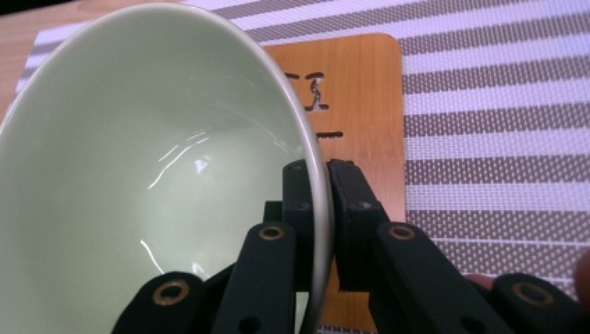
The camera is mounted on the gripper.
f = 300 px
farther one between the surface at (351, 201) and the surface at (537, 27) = the surface at (537, 27)
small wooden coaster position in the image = (362, 105)
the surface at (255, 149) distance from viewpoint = 0.148 m
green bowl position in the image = (152, 173)
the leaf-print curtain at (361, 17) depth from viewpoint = no leaf-print curtain in this image
